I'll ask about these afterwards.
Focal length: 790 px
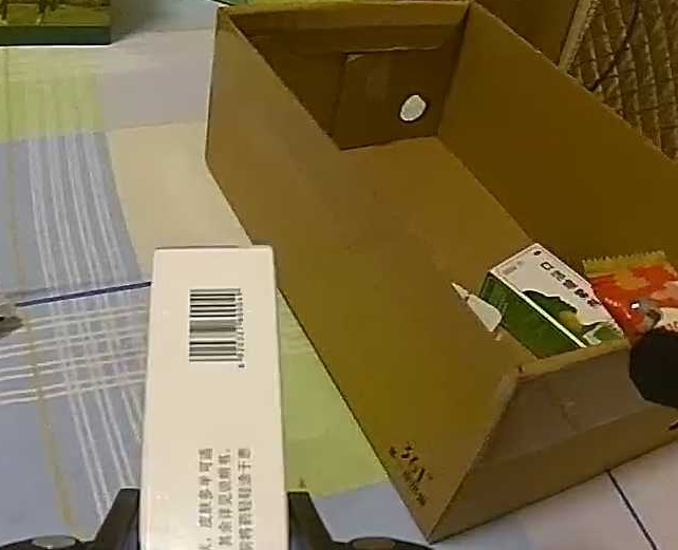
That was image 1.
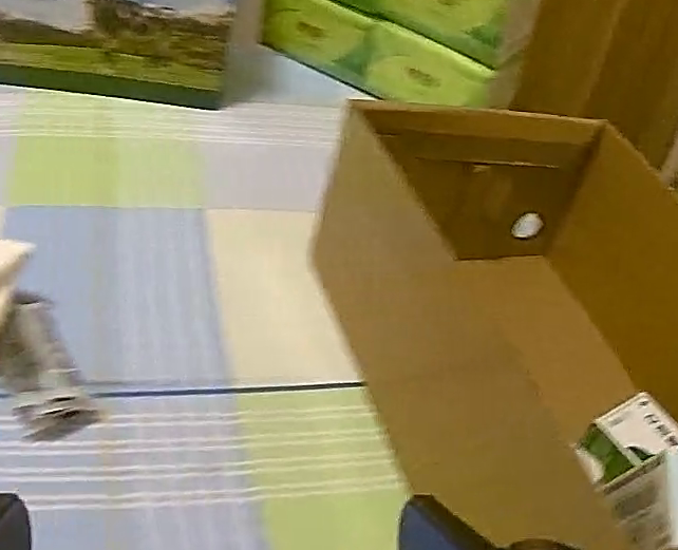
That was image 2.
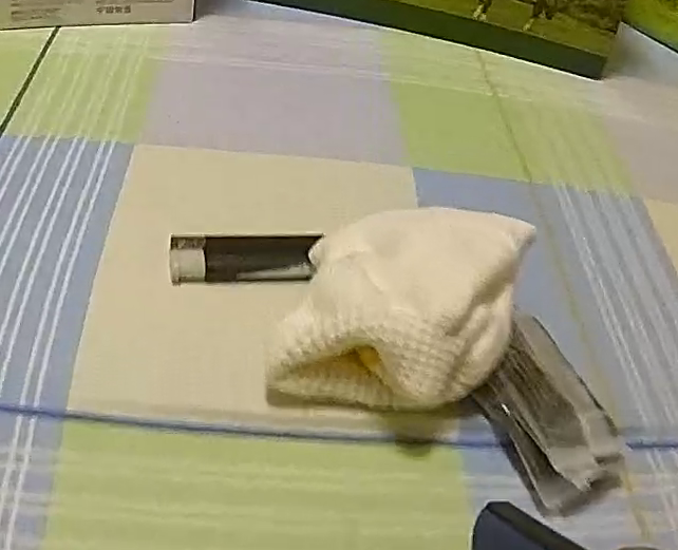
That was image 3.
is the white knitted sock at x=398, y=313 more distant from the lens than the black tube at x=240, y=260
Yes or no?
no

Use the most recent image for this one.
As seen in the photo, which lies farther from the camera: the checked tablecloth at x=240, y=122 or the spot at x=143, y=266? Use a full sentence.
Measured from the camera, the farther of the checked tablecloth at x=240, y=122 and the spot at x=143, y=266 is the checked tablecloth at x=240, y=122.

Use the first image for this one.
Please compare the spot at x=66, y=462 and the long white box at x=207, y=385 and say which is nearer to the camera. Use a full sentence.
Between the spot at x=66, y=462 and the long white box at x=207, y=385, the one closer to the camera is the long white box at x=207, y=385.

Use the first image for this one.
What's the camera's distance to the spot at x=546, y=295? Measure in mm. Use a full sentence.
The picture puts the spot at x=546, y=295 at a depth of 502 mm.

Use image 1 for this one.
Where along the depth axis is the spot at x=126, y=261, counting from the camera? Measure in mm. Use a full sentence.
Looking through the camera, the spot at x=126, y=261 is about 501 mm away.

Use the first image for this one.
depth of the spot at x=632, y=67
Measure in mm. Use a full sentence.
Measured from the camera, the spot at x=632, y=67 is 985 mm away.

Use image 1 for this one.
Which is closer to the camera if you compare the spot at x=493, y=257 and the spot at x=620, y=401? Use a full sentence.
Comparing the spot at x=493, y=257 and the spot at x=620, y=401, the smaller distance from the camera belongs to the spot at x=620, y=401.

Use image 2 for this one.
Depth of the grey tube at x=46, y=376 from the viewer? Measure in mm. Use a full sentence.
The distance from the camera to the grey tube at x=46, y=376 is 400 mm.

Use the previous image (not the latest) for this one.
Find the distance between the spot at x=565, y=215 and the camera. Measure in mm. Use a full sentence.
The spot at x=565, y=215 has a depth from the camera of 620 mm.

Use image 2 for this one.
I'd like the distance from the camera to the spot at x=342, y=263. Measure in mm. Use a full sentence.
The spot at x=342, y=263 has a depth from the camera of 509 mm.

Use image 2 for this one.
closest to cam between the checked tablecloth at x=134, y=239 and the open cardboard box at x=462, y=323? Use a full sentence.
Between the open cardboard box at x=462, y=323 and the checked tablecloth at x=134, y=239, the nearer to the camera turns out to be the open cardboard box.

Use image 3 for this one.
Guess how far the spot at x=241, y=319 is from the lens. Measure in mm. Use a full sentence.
The spot at x=241, y=319 is at a depth of 319 mm.

